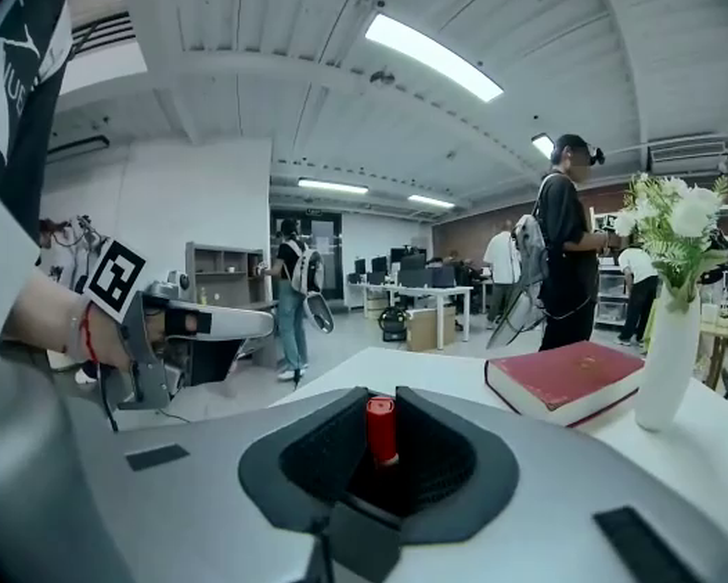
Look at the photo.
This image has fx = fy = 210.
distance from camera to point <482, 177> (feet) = 11.2
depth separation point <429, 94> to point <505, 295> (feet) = 3.7
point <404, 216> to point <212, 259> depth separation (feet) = 9.3
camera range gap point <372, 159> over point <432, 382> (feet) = 8.9
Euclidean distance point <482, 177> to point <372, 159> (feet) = 7.2
